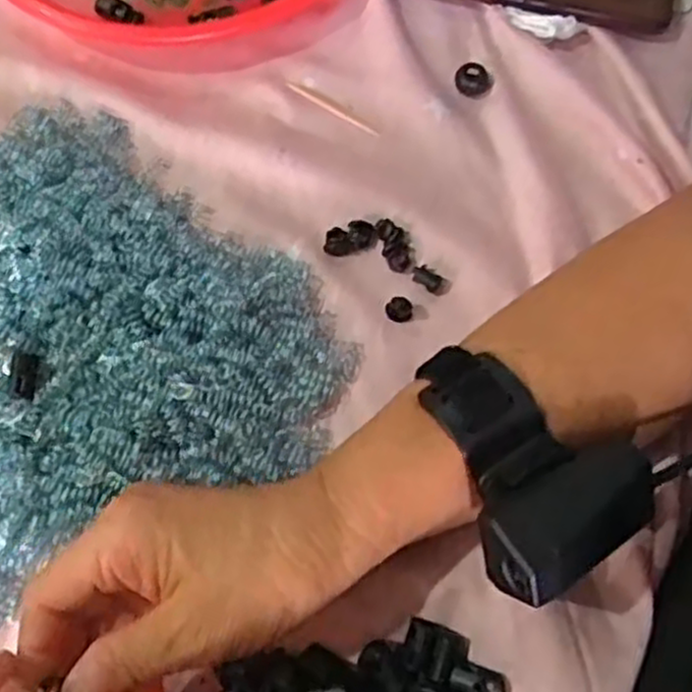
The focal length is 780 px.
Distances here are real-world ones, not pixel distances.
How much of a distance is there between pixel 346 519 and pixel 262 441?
0.240 ft

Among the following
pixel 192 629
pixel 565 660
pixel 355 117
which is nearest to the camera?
pixel 192 629

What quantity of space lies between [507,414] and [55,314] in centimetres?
20.3

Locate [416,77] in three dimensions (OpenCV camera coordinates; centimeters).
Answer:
(3.9, -14.8, 42.1)

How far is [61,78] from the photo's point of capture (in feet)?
1.328

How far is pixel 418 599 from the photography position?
0.343 m

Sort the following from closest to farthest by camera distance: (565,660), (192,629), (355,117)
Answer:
(192,629) → (565,660) → (355,117)

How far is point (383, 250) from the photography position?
1.281 ft

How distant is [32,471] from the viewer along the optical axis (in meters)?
0.332

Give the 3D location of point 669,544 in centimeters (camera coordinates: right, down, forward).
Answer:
(14.0, 8.6, 35.9)

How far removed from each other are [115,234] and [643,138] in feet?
0.908

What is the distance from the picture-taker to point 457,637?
1.113 feet

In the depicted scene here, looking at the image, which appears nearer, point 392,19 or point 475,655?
point 475,655

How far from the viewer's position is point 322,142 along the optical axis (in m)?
0.409

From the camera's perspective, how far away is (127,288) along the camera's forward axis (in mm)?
356

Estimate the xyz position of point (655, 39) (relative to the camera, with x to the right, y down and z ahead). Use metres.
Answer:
(0.176, -0.175, 0.442)

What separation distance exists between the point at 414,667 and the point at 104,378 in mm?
178

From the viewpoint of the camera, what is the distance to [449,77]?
42.4cm

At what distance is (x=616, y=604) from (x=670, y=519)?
0.048m

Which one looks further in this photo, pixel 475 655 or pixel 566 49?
pixel 566 49

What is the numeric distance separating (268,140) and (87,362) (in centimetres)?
14.9

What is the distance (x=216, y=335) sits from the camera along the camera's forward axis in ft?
1.168

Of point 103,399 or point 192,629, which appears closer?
point 192,629
